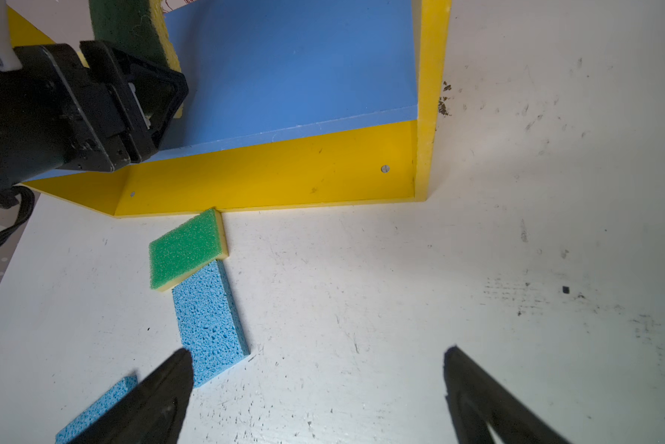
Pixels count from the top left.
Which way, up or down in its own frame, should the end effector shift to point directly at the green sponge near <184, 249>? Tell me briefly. Move the gripper down.
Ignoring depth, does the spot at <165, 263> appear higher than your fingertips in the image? Yes.
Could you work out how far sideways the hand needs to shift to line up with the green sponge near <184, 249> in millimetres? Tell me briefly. It comes to 181 mm left.
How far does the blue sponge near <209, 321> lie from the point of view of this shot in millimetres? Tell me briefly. Roughly 304 mm from the viewpoint.
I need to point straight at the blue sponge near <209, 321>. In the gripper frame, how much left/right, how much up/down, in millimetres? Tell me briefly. You'd move 129 mm left and 156 mm down.
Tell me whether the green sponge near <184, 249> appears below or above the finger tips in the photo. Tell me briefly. The green sponge near <184, 249> appears above the finger tips in the photo.
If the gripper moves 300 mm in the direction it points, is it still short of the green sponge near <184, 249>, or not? No
